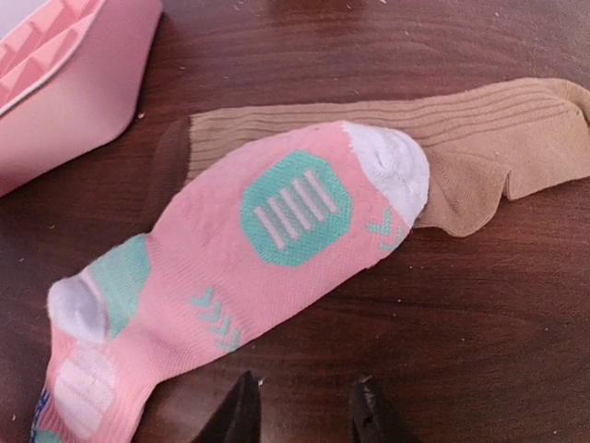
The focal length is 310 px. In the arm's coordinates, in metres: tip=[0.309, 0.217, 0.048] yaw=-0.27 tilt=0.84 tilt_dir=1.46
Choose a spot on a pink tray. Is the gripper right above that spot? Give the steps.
Pink tray: pixel (72, 62)
Going straight down, the gripper lands at: (320, 376)
Error right in the picture ≈ -0.129 m
Error up in the picture ≈ 0.155 m
Picture right, in the arm's axes = (cos(yaw), sin(yaw)) = (cos(-0.27), sin(-0.27)) = (0.964, -0.267)
Picture up, in the arm's axes = (-sin(yaw), cos(yaw)) = (0.267, 0.964)
Move = error right × picture right + error up × picture up = -0.129 × (0.964, -0.267) + 0.155 × (0.267, 0.964) = (-0.083, 0.184) m
New position = tip + move = (0.309, 0.217) + (-0.083, 0.184) = (0.226, 0.401) m
Length of the move = √((-0.083)² + 0.184²) = 0.202 m
Lined up (within 0.02 m)? 0.202 ≥ 0.02, so no
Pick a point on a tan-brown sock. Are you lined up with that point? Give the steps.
Tan-brown sock: pixel (513, 138)
Going straight down, the gripper lands at: (320, 376)
Error right in the picture ≈ 0.121 m
Error up in the picture ≈ 0.114 m
Picture right, in the arm's axes = (cos(yaw), sin(yaw)) = (cos(-0.27), sin(-0.27)) = (0.964, -0.267)
Picture up, in the arm's axes = (-sin(yaw), cos(yaw)) = (0.267, 0.964)
Move = error right × picture right + error up × picture up = 0.121 × (0.964, -0.267) + 0.114 × (0.267, 0.964) = (0.147, 0.078) m
New position = tip + move = (0.309, 0.217) + (0.147, 0.078) = (0.456, 0.295) m
Length of the move = √(0.147² + 0.078²) = 0.166 m
Lined up (within 0.02 m)? 0.166 ≥ 0.02, so no
